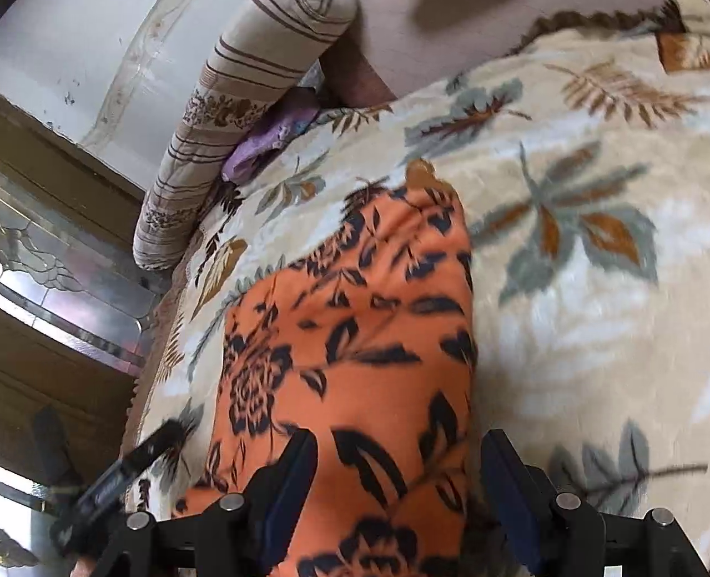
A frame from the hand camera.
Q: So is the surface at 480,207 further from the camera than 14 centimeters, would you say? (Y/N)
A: Y
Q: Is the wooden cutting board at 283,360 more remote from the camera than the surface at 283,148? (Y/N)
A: not in frame
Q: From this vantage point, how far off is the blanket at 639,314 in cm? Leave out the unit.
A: 14.0
